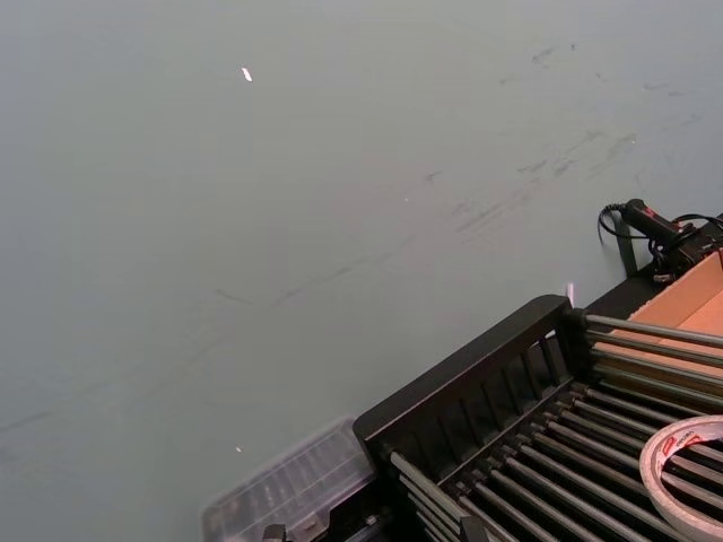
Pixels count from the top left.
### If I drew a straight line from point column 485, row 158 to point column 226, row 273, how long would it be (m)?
0.286 m

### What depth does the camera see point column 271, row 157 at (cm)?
37.5 cm

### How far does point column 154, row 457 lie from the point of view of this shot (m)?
0.399 m

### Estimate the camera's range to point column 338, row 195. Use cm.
40.5 cm

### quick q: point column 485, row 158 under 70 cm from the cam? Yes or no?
yes

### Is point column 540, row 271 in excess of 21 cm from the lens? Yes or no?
yes

